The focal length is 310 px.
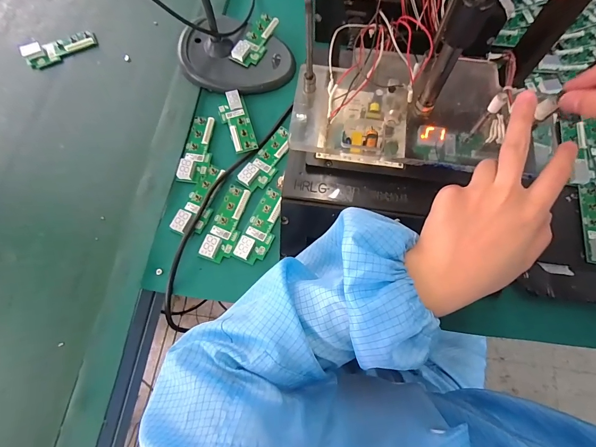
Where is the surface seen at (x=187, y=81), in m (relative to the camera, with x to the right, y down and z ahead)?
(-0.158, -0.206, 0.468)

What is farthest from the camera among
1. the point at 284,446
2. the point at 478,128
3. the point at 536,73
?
the point at 536,73

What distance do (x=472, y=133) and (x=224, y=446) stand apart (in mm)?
327

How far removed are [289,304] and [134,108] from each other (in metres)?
0.381

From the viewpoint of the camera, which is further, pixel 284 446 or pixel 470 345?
pixel 470 345

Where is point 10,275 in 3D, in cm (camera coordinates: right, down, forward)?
(-32.7, 6.0, 37.7)

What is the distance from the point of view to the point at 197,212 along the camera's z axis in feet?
1.303

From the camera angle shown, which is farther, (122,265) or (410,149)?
(122,265)

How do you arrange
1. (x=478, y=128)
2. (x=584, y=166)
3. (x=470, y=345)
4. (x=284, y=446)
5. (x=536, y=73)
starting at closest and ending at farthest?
(x=284, y=446) < (x=478, y=128) < (x=584, y=166) < (x=536, y=73) < (x=470, y=345)

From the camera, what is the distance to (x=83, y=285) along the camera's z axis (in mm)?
378

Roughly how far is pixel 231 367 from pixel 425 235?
0.188 meters

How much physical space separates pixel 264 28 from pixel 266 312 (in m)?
0.429

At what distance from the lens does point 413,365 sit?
0.211m

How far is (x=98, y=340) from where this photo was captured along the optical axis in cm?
35.9

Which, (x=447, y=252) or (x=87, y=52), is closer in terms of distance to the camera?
(x=447, y=252)

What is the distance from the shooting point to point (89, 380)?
0.345 meters

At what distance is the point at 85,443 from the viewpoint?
321 mm

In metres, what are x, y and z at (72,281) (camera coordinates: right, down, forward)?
(-0.262, 0.068, 0.380)

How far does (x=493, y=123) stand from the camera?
0.915ft

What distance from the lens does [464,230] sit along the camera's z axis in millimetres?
213

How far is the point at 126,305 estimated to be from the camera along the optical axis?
1.186 ft

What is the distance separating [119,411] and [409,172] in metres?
0.411

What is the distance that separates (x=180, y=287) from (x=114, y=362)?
0.327ft
